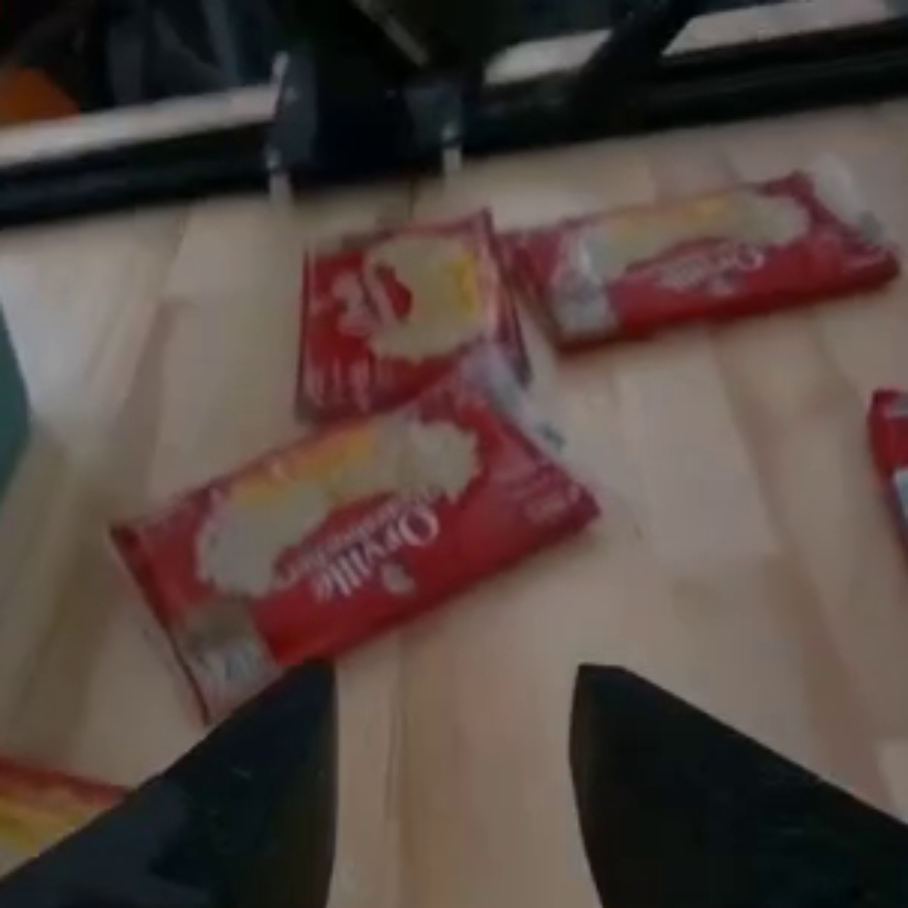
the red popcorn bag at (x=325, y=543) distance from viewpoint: 358 mm
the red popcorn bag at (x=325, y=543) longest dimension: 168 mm
